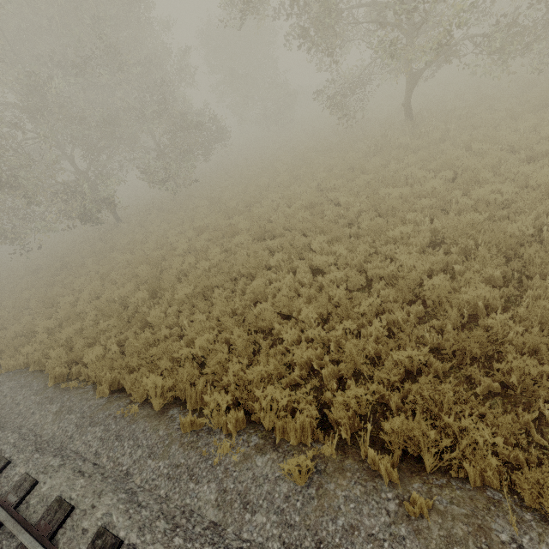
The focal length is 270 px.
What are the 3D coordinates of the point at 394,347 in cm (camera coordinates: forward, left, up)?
(463, -202, -124)

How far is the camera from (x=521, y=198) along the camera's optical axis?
22.3 ft

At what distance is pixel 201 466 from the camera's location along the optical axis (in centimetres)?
411

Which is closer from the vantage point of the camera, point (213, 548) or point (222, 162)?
point (213, 548)

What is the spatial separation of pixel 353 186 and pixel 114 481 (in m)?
11.0

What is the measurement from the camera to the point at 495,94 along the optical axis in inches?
527

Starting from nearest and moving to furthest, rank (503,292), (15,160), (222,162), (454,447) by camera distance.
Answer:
(454,447), (503,292), (15,160), (222,162)

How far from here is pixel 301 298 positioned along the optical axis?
6.72m

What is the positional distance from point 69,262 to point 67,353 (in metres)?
12.4

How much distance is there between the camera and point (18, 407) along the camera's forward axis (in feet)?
22.8

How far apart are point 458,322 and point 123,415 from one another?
6.61 meters

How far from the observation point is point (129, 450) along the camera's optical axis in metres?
4.78

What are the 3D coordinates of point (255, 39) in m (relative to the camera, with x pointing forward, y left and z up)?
(26.28, 1.85, 22.54)

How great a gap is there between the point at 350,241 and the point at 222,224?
6.54 meters

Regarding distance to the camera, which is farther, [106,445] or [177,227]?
[177,227]

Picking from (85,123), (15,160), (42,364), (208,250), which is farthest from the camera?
(85,123)

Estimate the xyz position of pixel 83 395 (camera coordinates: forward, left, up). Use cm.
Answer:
(650, 452, -287)

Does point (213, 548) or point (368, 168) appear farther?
point (368, 168)

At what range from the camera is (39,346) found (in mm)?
8891

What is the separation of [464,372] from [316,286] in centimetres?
350

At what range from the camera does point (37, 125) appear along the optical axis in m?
16.0

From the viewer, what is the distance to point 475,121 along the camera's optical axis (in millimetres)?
11461
